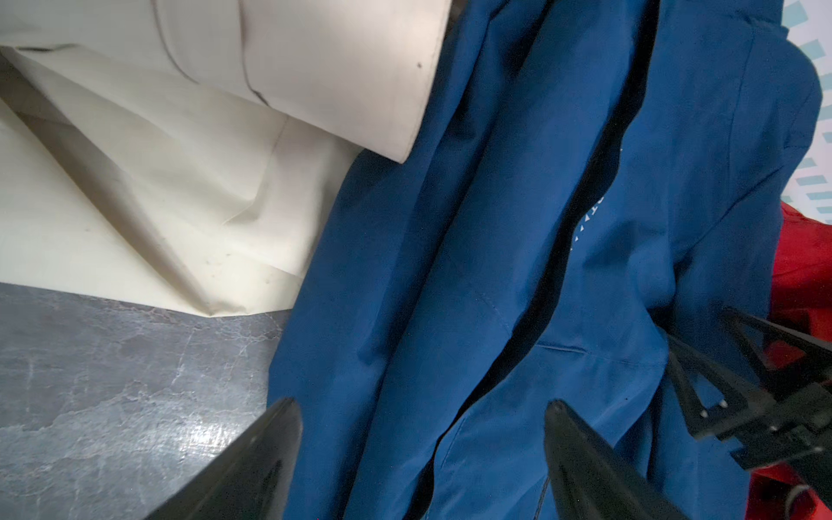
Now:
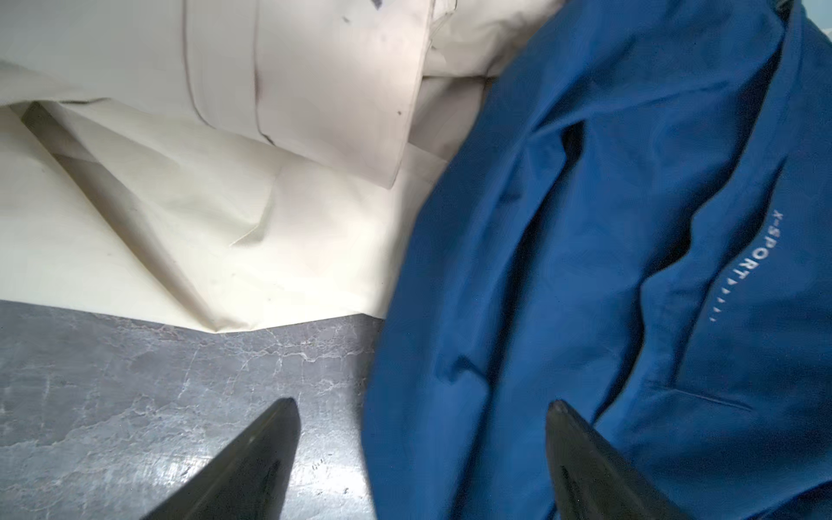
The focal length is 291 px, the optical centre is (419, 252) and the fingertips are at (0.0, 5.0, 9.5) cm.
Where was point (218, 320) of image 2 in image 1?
[212, 303]
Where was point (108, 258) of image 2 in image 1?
[87, 235]
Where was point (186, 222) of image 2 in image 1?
[174, 195]
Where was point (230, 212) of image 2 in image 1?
[222, 187]
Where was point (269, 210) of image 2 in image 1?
[265, 187]
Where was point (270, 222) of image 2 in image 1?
[266, 199]
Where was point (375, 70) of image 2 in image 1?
[390, 10]
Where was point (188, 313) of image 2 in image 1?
[180, 295]
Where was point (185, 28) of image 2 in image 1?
out of view
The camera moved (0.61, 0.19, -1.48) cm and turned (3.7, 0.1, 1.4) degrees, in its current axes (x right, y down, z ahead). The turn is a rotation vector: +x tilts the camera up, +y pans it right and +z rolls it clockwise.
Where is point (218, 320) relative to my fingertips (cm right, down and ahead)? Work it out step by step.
Match in image 1: (212, 303)
Lens distortion: small
Corrected for the turn = (212, 303) rotated by (-3.7, -0.1, -1.4) degrees = (210, 328)
Shift in x = 210 − 218 = -8 px, too small to triangulate
Estimated depth ≈ 19.0 cm
Right of the camera ≈ -13.2 cm
Down from the camera ≈ 4.2 cm
From the fingertips = (right, down, depth) − fingertips = (-13.2, 4.2, 19.0) − (0.0, 5.0, 9.5) = (-13.2, -0.8, 9.5) cm
If I closed now, would that point be between the fingertips? no
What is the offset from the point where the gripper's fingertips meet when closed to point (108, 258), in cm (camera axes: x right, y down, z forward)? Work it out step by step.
Match in image 1: (87, 235)
Lens distortion: small
Corrected for the turn = (87, 235) rotated by (-3.7, -0.1, -1.4) degrees = (86, 262)
Shift in x = 86 − 108 = -22 px
Pixels from centre = 86 − 419 = -333 px
Depth = (focal length × move right − pixels from centre × move ahead) ÷ shift = (291 × 0.61 − (-333) × (-1.48)) ÷ (-22) = (177.51 − 492.84) ÷ (-22) = -315.33 ÷ (-22) = 14.3 cm
Right of the camera = (x − centre x) × depth ÷ focal length = (108 − 419) × 14.3 ÷ 291 = -15.3 cm
Down from the camera = (y − centre y) × depth ÷ focal length = (258 − 252) × 14.3 ÷ 291 = 0.3 cm
From the fingertips = (right, down, depth) − fingertips = (-15.3, 0.3, 14.3) − (0.0, 5.0, 9.5) = (-15.3, -4.7, 4.8) cm
If I closed now, would that point be between the fingertips? no
